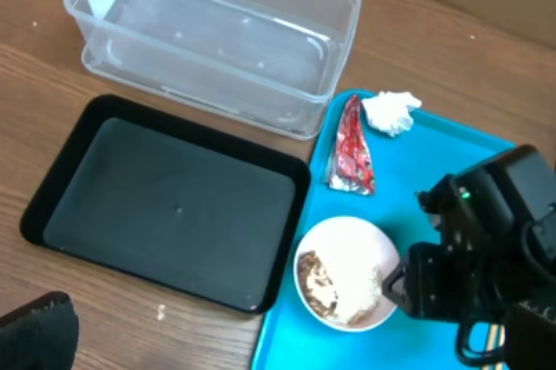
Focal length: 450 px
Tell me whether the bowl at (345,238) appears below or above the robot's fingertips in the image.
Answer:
In the image, the bowl at (345,238) is above the robot's fingertips.
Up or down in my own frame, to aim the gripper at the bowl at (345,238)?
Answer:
Go down.
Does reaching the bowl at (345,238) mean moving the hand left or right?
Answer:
Should be right.
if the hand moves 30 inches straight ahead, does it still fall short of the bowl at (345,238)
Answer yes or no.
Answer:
No.
